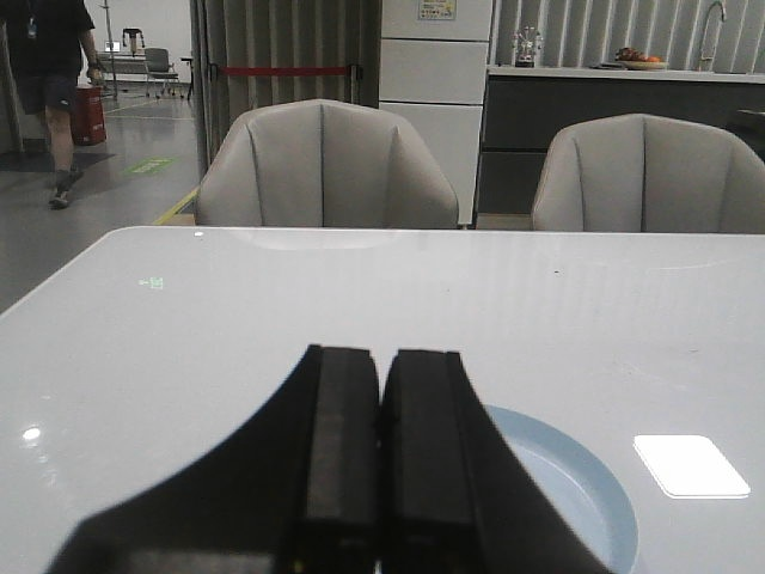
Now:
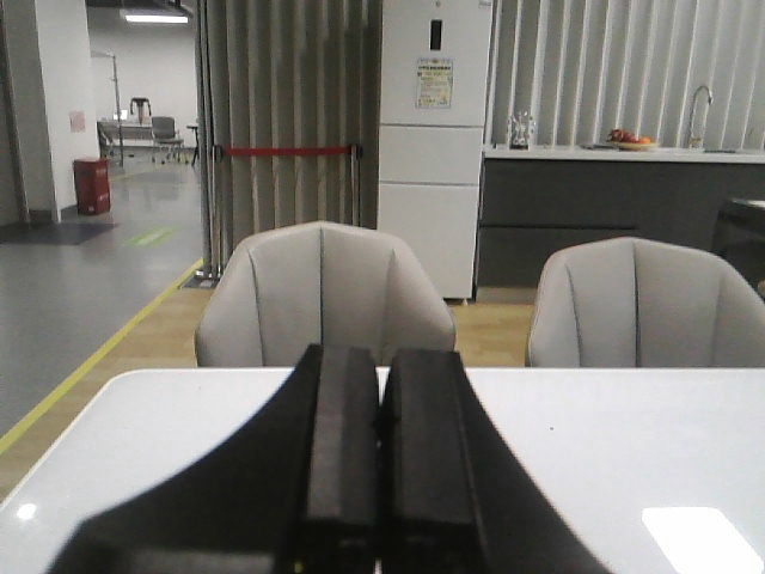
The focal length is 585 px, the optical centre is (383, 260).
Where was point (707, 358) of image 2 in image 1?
[713, 231]
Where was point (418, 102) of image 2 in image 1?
[421, 13]
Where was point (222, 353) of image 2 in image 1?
[223, 222]
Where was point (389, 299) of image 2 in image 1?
[391, 177]
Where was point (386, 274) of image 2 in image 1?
[389, 151]
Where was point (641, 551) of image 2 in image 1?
[646, 355]
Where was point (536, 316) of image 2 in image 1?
[541, 190]
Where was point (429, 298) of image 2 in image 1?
[433, 175]
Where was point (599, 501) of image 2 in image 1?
[604, 320]
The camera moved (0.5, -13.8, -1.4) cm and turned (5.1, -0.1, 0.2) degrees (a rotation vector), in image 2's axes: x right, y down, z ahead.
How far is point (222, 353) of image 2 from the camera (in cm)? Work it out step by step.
Same point in image 1: (223, 222)
Lens distortion: small
Corrected for the turn = (223, 222) rotated by (-5.1, 0.1, -0.2) degrees = (224, 275)
Shift in y = 275 - 353 = -78 px
Pixels from centre = 275 - 260 = 15 px
Depth = (focal length × move down - pixels from centre × move ahead) / shift = (585 × (-13.8) - 15 × (-1.4)) / (-78) = (-8073 - (-21)) / (-78) = -8052 / (-78) = 103.2 cm
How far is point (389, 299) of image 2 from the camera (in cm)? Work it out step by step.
Same point in image 1: (391, 177)
Lens distortion: small
Corrected for the turn = (391, 177) rotated by (-5.1, 0.1, -0.2) degrees = (392, 230)
Shift in y = 230 - 299 = -69 px
Pixels from centre = 230 - 260 = -30 px
Depth = (focal length × move down - pixels from centre × move ahead) / shift = (585 × (-13.8) - (-30) × (-1.4)) / (-69) = (-8073 - 42) / (-69) = -8115 / (-69) = 117.6 cm
